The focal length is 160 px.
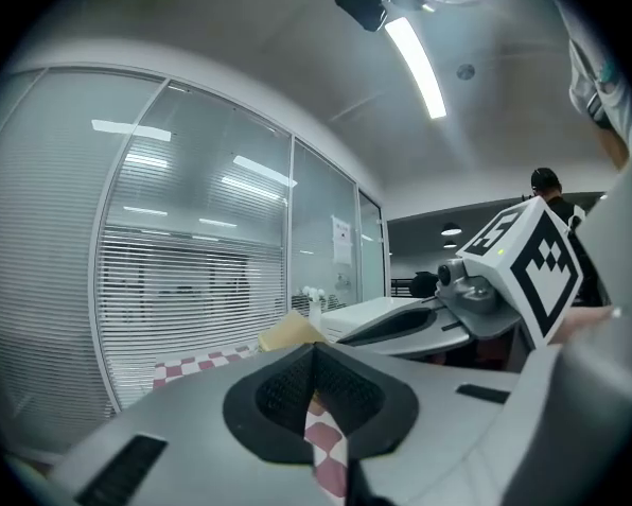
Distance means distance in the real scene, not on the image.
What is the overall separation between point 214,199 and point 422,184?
288.0 centimetres

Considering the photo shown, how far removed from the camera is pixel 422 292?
26.47 inches

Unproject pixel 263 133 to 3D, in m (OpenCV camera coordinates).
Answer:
(-0.388, -0.914, 1.028)

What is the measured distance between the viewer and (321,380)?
0.086 metres

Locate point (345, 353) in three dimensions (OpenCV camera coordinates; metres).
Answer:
(0.018, 0.059, 0.084)

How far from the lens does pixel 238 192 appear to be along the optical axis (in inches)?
33.96

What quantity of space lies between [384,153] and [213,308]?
122.95 inches

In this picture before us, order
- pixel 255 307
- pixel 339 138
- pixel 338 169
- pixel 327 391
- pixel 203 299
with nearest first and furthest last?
pixel 327 391
pixel 203 299
pixel 255 307
pixel 338 169
pixel 339 138

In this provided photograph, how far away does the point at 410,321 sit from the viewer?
131 millimetres

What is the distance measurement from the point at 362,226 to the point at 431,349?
205.4cm

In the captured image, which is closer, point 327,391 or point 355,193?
point 327,391

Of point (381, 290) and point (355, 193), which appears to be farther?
point (381, 290)

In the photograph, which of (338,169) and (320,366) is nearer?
(320,366)

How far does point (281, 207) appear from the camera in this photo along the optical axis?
1.091 meters

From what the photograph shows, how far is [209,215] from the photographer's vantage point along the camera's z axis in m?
0.735

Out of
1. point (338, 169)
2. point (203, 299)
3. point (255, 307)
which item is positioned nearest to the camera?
point (203, 299)

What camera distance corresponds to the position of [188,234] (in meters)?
0.651

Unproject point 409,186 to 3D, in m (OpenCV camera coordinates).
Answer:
(1.591, -1.146, 2.420)

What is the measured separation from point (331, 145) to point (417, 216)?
174.0 cm

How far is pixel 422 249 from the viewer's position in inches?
172.01

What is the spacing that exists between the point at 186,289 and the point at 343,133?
97.89 inches

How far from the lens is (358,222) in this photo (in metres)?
1.887

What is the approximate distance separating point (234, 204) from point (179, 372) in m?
0.859
